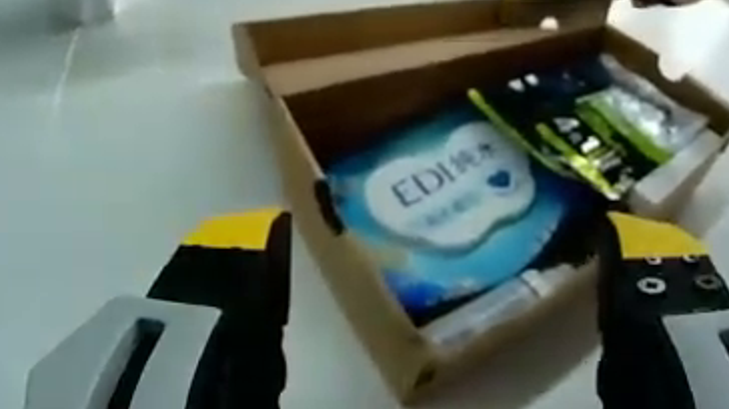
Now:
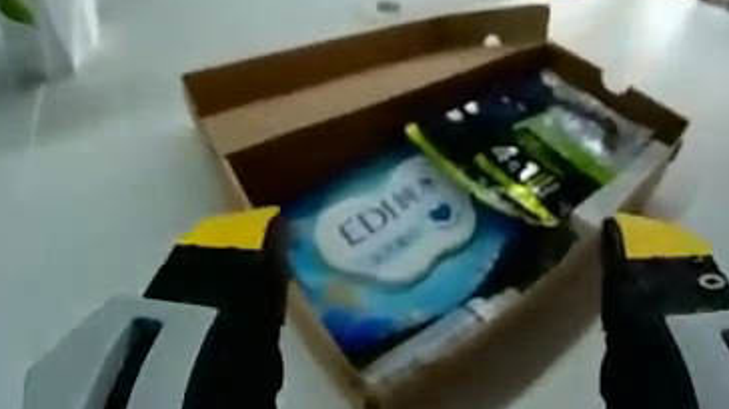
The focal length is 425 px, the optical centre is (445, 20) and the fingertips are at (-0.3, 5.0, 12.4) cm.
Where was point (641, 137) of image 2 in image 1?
[696, 124]
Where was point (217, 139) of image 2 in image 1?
[274, 83]
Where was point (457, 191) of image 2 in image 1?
[517, 159]
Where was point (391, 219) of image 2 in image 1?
[447, 182]
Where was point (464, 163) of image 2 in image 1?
[526, 131]
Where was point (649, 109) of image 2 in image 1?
[703, 99]
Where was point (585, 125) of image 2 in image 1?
[643, 107]
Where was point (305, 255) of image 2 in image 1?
[354, 213]
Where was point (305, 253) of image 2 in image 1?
[354, 211]
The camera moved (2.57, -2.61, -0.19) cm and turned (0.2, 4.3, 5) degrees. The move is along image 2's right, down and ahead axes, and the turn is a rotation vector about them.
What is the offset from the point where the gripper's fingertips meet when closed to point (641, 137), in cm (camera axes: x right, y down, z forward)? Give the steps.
In image 1: (696, 124)
Lens distortion: noticeable, but triangulation still works here
Corrected for the turn = (696, 124) rotated by (-0.2, -4.3, -5) degrees = (663, 101)
Shift in y = 101 - 137 = -36 px
Pixels from centre = 101 - 20 = 81 px
Depth = (focal length * move down - pixels from centre * move ahead) / shift = (425 * (-2.61) - 81 * (-0.19)) / (-36) = (-1109.25 - (-15.39)) / (-36) = -1093.86 / (-36) = 30.4 cm
Right of the camera: about 15.7 cm
Down from the camera: about 9.3 cm
Offset = (right, down, depth) - fingertips = (15.7, 9.3, 30.4) - (-0.3, 5.0, 12.4) = (16.0, 4.3, 18.0) cm
If I closed now, would that point be between the fingertips? no
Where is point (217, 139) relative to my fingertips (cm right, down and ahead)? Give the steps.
In image 1: (274, 83)
Lens distortion: too large to triangulate
Depth: about 23.7 cm
Right of the camera: about -14.6 cm
Down from the camera: about 7.6 cm
Offset = (right, down, depth) - fingertips = (-14.6, 7.6, 23.7) - (-0.3, 5.0, 12.4) = (-14.3, 2.6, 11.3) cm
If I closed now, would that point be between the fingertips? no
